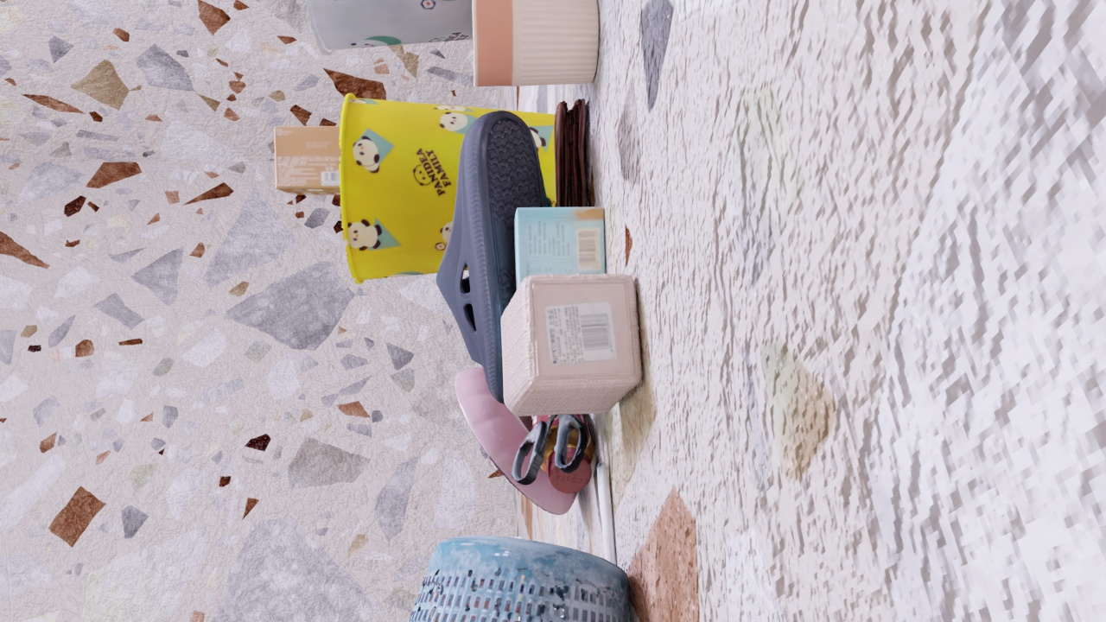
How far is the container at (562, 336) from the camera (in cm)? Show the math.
Edges: (500, 345), (640, 345)
Real size ≈ 10.1 cm
Size in pixels = 640 - 500 = 140 px
Focal length ≈ 790 px
Distance from the camera = focal length · real size / size in pixels = 790 · 10.1 / 140 = 57.0 cm
